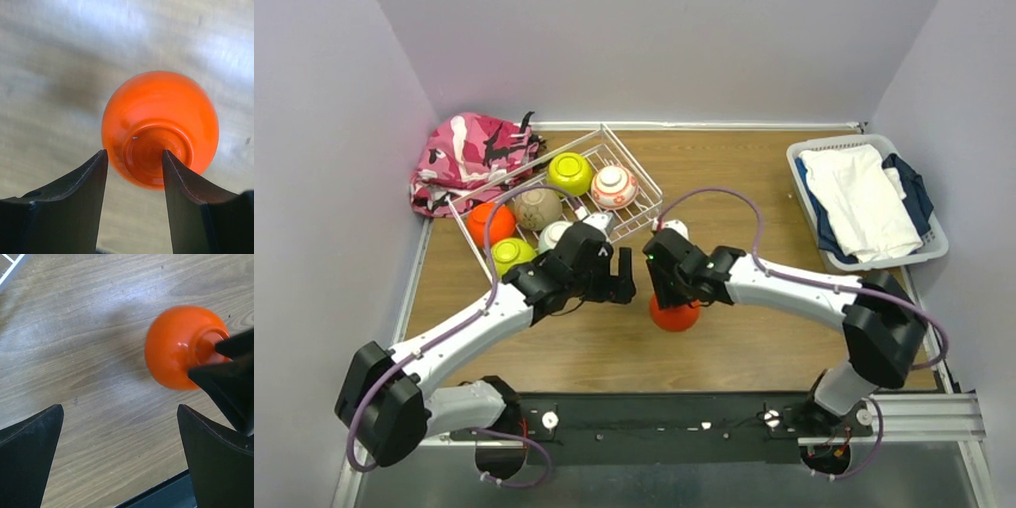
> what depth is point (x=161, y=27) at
174 millimetres
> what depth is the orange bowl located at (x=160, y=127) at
143 millimetres
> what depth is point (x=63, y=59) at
195 millimetres
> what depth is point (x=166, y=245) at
247 millimetres
